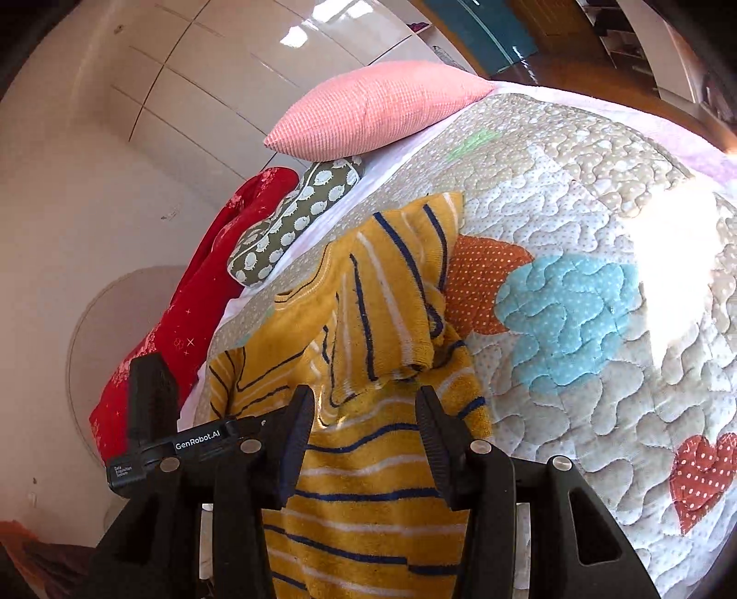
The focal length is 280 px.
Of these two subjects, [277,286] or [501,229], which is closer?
[501,229]

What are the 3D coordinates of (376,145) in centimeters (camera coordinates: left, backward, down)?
(-2.4, -45.9, -32.2)

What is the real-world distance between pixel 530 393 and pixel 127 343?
6.007 ft

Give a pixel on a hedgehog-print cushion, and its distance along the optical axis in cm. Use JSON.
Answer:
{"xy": [295, 221], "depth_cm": 59.6}

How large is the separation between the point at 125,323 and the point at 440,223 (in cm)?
180.5

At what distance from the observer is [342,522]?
5.87 inches

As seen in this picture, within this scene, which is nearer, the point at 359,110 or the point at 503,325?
the point at 503,325

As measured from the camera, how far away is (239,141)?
1.704 m

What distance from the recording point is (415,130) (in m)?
0.448

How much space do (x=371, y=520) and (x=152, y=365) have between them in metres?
0.198

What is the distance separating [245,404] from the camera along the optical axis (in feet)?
1.183

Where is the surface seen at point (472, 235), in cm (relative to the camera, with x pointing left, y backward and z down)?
(-9.0, -21.6, -6.9)

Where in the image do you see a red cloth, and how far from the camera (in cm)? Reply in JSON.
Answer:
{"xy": [194, 314], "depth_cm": 73.2}

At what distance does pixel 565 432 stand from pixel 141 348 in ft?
3.253

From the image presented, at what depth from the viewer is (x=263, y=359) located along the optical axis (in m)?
0.387

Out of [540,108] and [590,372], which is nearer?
[590,372]

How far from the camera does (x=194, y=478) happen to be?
6.0 cm

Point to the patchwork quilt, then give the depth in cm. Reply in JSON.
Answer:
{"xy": [576, 300], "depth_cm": 12.6}

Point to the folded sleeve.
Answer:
[392, 300]

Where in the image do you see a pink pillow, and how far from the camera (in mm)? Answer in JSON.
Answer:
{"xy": [373, 111], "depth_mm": 368}

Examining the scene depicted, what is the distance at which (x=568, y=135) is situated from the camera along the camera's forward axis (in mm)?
162

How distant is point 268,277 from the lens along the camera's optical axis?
658 millimetres
